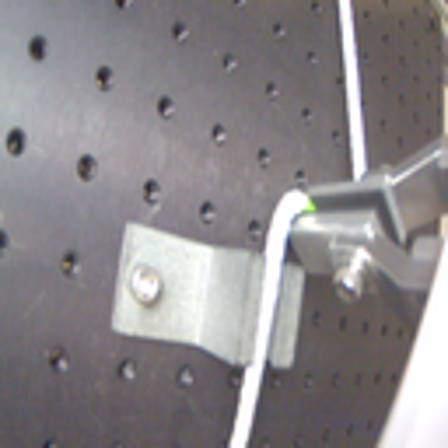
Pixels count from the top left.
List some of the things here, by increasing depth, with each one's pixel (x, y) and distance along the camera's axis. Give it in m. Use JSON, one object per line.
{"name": "silver screw", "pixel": [145, 285], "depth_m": 0.118}
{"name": "metal bracket", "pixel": [173, 288], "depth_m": 0.128}

